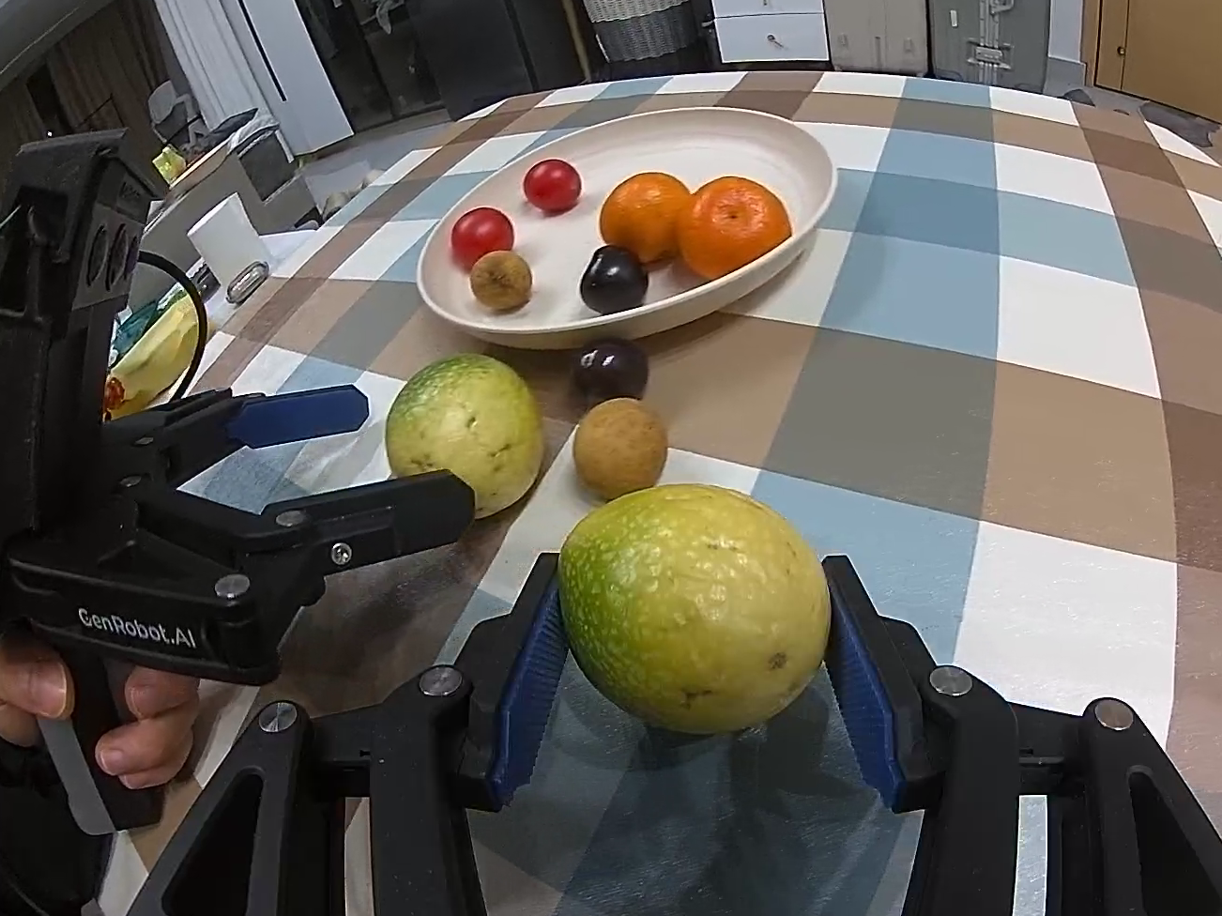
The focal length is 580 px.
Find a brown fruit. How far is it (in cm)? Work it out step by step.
Pixel: (621, 439)
Opposite edges: (574, 462), (666, 430)
Apparent size = sqrt((666 - 574)^2 + (462 - 430)^2) = 97 px
Actual size: about 2.8 cm
Depth = focal length * actual size / apparent size = 580 * 2.8 / 97 = 16.7 cm
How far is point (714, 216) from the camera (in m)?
0.207
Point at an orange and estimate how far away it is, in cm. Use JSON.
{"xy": [737, 220], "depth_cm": 20.5}
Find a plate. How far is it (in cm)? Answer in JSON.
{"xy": [690, 143], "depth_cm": 31.5}
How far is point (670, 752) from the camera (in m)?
0.128
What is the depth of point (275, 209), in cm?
140.7
